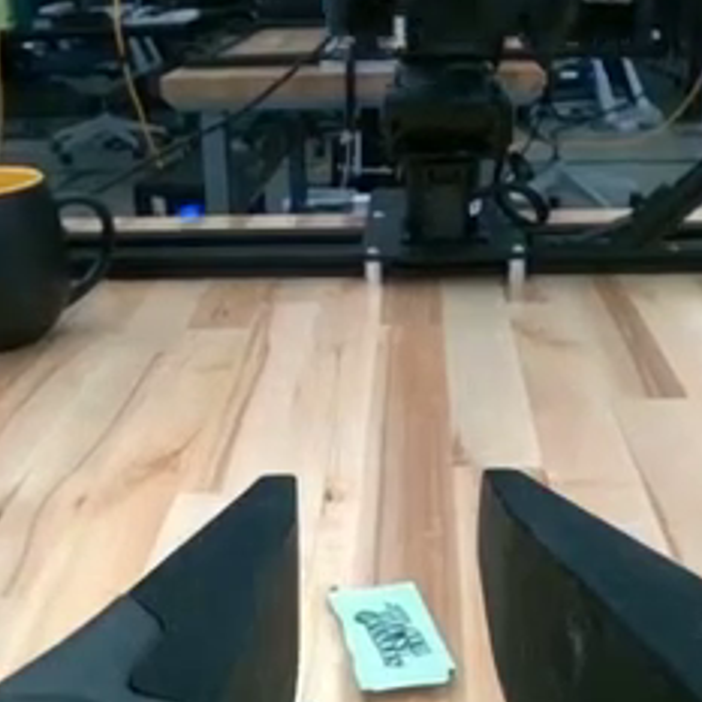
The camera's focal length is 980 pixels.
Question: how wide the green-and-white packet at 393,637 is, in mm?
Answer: It's about 34 mm across.

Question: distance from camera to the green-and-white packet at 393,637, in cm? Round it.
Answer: Looks like 36 cm.

